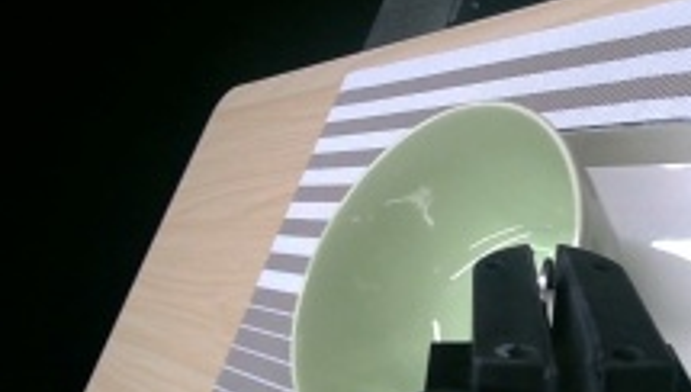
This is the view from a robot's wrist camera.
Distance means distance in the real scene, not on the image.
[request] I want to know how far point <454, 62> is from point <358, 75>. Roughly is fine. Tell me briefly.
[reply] Around 10 cm.
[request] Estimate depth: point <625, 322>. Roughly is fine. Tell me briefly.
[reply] Its depth is about 8 cm.
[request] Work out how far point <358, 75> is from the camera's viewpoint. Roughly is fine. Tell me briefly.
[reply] Around 46 cm.
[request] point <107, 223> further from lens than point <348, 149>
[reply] yes
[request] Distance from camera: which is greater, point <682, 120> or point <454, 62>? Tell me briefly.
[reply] Point <454, 62>, by depth.
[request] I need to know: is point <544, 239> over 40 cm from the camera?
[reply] no
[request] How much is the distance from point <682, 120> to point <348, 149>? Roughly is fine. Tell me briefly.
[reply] Somewhere around 23 cm.
